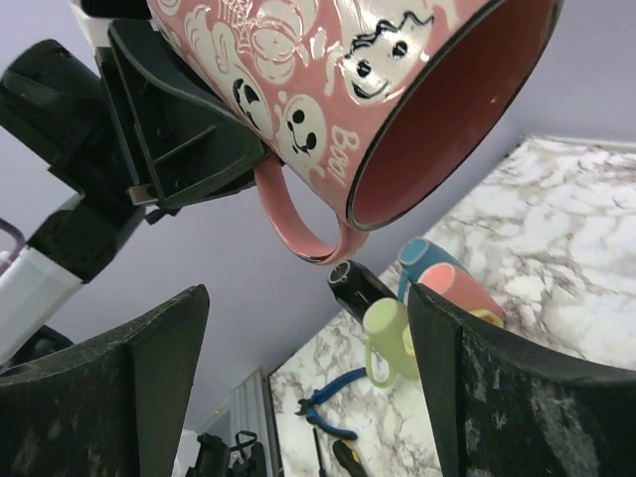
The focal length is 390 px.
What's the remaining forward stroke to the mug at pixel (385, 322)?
16.8 cm
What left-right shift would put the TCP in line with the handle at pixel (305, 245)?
Left 0.1 cm
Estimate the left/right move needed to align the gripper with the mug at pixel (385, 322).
Right 9.1 cm
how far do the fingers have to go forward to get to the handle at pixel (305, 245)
3.1 cm
